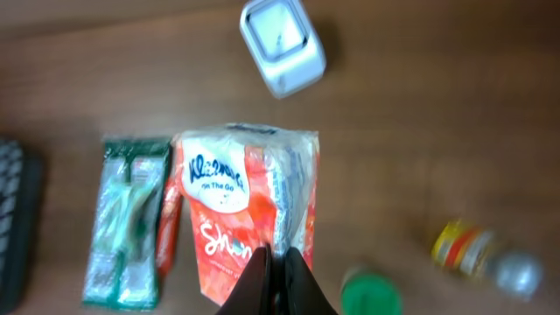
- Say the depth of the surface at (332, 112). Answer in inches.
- 17.6 inches
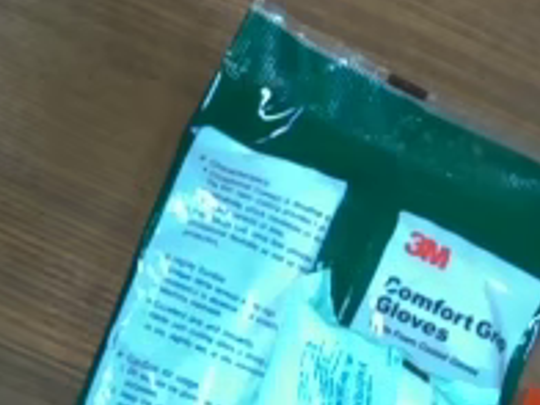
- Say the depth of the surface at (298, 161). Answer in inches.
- 11.5 inches
